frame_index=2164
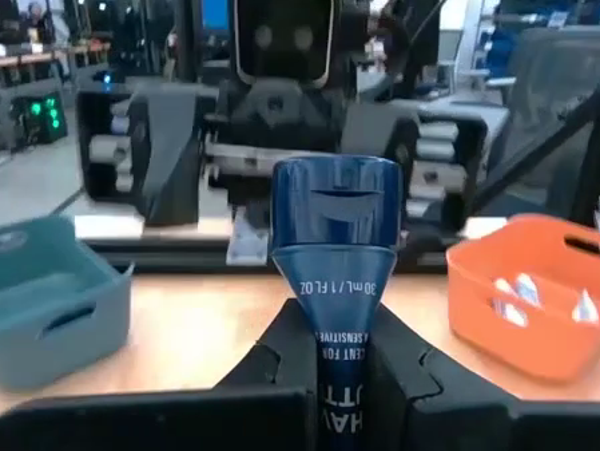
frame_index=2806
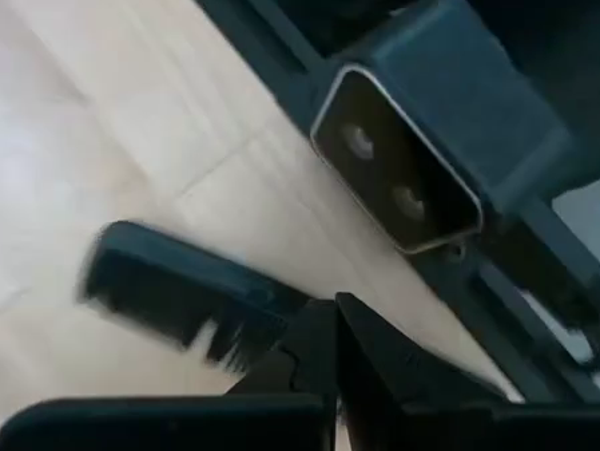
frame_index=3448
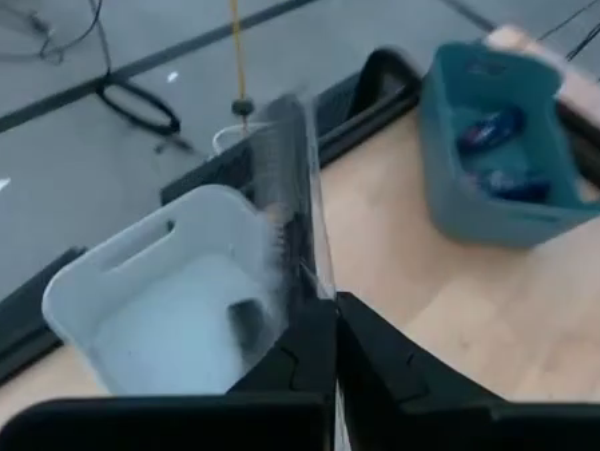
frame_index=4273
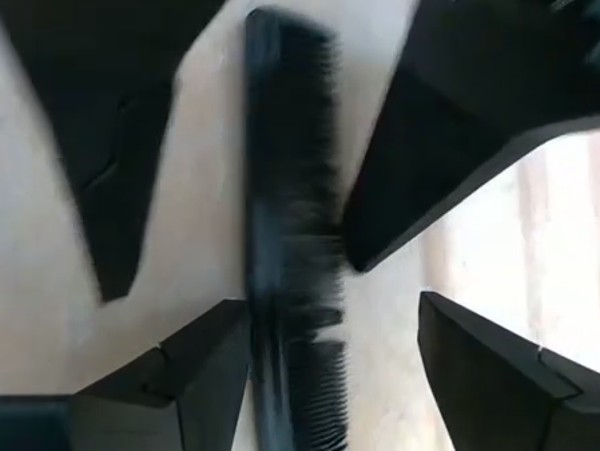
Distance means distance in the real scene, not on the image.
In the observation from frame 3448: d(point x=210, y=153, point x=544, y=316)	125 centimetres
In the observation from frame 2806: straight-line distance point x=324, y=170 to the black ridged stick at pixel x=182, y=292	5 centimetres
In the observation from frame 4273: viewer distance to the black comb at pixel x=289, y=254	11 centimetres
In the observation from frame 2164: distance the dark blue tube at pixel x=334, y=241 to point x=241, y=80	14 centimetres
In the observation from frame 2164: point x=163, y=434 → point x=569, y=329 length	40 centimetres
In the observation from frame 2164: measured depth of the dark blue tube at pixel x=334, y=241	9 centimetres
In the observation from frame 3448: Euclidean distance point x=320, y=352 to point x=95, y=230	133 centimetres
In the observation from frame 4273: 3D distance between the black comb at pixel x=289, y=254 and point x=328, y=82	5 centimetres
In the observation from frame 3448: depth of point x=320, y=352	7 centimetres
